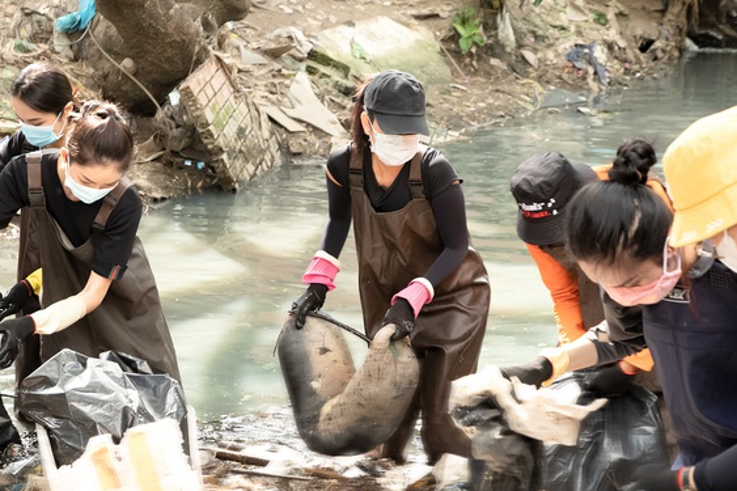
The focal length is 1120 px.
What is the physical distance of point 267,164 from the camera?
1052 cm

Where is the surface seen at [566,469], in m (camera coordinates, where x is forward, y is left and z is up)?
(3.44, -0.61, -0.69)

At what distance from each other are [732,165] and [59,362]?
2493 mm

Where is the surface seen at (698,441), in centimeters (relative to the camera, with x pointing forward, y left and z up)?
(265, -78, -46)

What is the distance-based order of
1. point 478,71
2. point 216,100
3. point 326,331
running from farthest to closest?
point 478,71, point 216,100, point 326,331

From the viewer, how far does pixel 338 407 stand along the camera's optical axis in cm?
416

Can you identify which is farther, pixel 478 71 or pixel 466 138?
pixel 478 71

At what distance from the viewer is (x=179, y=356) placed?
6.09 meters

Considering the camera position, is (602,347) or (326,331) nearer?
(602,347)

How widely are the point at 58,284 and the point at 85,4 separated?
724 centimetres

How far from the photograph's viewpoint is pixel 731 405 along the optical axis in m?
2.50

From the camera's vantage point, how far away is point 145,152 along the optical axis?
10.0 metres

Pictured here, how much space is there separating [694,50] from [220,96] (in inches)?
555

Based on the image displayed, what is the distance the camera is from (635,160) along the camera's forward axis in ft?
8.91

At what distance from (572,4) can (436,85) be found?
5221 millimetres

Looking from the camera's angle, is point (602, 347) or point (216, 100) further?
point (216, 100)

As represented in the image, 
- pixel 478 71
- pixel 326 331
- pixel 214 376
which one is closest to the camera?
pixel 326 331

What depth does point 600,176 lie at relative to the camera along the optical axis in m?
3.36

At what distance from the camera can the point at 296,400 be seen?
436 centimetres

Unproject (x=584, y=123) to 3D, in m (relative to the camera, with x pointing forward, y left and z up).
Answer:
(13.59, -2.61, 1.47)

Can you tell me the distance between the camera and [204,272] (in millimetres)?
7641

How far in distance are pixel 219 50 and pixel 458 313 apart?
23.2ft

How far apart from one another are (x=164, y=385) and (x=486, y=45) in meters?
12.3
